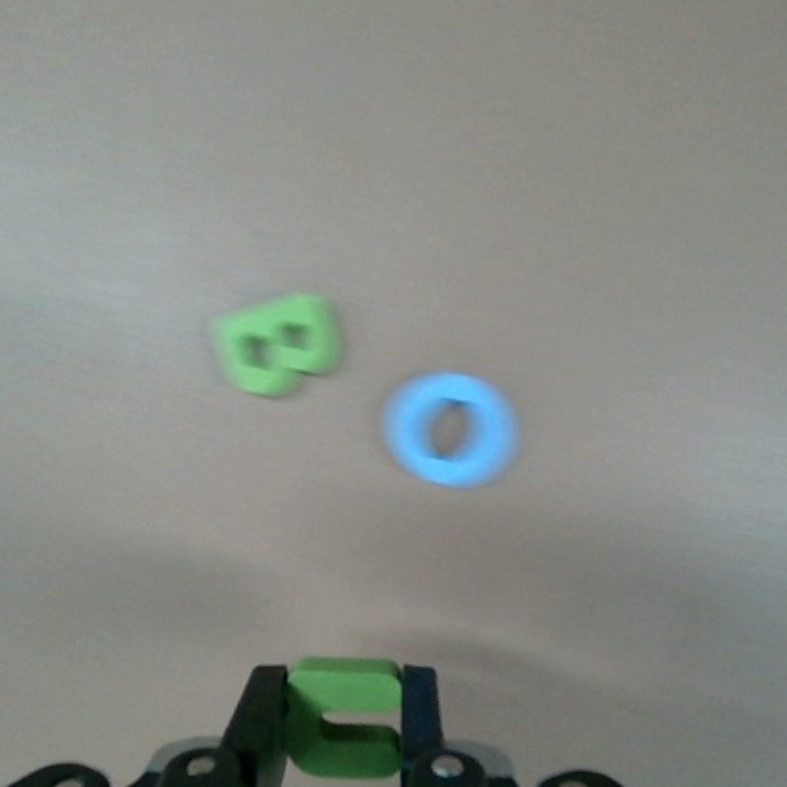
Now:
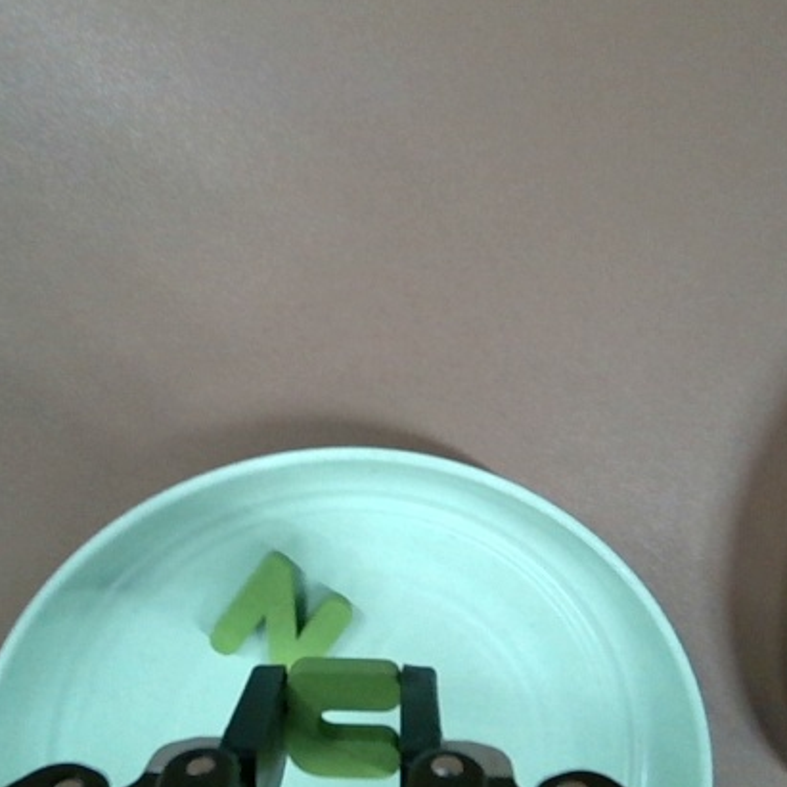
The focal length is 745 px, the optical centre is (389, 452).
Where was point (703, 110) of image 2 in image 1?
out of view
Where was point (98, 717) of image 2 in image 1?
out of view
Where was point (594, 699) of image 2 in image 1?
out of view
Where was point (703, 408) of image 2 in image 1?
out of view
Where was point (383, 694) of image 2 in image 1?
moved
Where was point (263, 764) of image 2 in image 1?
on the gripper
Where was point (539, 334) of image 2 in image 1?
out of view
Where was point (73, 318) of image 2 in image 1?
out of view
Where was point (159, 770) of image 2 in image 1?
on the gripper
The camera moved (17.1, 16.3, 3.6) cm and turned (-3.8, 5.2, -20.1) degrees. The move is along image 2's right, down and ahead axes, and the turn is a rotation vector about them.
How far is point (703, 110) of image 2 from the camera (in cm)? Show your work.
In image 1: out of view, so can't triangulate
Estimated depth ≈ 20.5 cm
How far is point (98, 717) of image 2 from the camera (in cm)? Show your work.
In image 1: out of view, so can't triangulate
Estimated depth ≈ 20.1 cm
